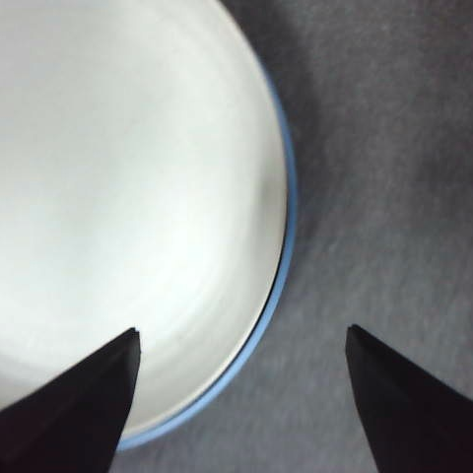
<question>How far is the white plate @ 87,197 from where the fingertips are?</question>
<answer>Around 116 millimetres to the white plate @ 87,197.</answer>
